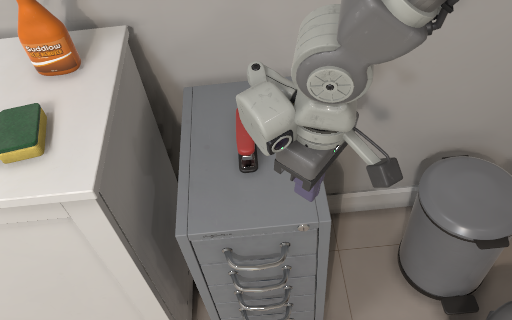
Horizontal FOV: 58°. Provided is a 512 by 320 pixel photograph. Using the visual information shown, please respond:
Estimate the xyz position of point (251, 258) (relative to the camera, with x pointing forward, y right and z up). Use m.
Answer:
(0.902, -0.009, -0.193)

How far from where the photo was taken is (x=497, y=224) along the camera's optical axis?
1055mm

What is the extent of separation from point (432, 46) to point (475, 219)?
41.1 centimetres

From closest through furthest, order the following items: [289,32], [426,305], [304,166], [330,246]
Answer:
[304,166], [289,32], [426,305], [330,246]

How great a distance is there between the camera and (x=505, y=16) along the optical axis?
3.302 feet

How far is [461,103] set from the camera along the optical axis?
1204mm

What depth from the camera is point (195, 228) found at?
0.827m

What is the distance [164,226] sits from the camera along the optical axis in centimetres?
113.3

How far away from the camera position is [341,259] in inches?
56.65

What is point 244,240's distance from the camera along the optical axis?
0.847 meters

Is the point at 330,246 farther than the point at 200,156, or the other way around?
the point at 330,246

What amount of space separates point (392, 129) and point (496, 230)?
36.9 centimetres

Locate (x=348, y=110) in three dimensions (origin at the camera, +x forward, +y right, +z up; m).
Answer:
(0.425, 0.085, 0.046)

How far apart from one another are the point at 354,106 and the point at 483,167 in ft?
2.818

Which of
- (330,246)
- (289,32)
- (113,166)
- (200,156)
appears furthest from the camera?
(330,246)

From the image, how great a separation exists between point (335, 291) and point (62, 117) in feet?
3.096

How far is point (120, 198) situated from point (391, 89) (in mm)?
711

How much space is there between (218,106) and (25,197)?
0.466 m

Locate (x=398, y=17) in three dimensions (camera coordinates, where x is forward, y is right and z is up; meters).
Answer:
(0.338, 0.104, 0.104)

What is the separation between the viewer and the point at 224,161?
922 millimetres

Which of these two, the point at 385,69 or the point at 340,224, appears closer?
the point at 385,69

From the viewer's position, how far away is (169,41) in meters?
1.001

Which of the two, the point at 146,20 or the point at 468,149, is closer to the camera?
the point at 146,20
